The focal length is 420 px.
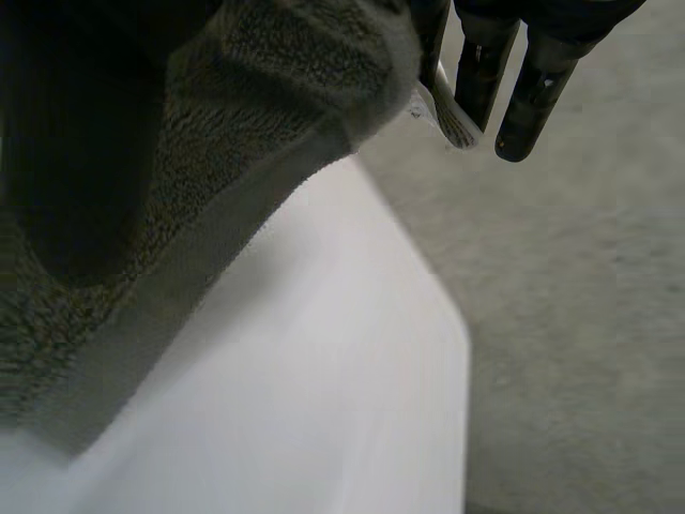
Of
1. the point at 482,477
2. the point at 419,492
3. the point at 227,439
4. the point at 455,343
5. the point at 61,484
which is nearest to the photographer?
the point at 61,484

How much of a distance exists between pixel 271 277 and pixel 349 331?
8.1 cm

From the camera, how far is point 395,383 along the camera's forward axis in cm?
34.3

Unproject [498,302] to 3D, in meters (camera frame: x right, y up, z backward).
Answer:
(0.221, -0.068, -0.584)

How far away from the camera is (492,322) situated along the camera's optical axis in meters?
0.599

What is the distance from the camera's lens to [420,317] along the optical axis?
1.467ft

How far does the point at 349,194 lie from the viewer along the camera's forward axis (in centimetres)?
45.1

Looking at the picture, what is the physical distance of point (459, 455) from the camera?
389 millimetres

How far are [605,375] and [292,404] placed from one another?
526 millimetres

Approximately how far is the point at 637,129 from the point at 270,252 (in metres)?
0.429

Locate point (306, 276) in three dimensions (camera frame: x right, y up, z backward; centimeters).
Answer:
(-2.3, -1.7, -30.8)

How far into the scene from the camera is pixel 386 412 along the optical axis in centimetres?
31.5

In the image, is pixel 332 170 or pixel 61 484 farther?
pixel 332 170

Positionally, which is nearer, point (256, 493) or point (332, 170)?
point (256, 493)

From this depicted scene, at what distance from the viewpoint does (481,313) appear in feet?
1.962

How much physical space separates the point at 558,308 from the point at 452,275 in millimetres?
145

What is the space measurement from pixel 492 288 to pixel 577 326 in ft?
0.395

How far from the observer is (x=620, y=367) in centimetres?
56.6

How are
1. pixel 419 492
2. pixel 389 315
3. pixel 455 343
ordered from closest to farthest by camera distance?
pixel 419 492
pixel 389 315
pixel 455 343

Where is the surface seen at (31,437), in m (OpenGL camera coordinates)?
(-0.102, -0.061, -0.139)

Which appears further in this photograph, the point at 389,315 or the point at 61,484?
the point at 389,315

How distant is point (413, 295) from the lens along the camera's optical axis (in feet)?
1.505

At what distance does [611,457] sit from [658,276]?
0.986 ft
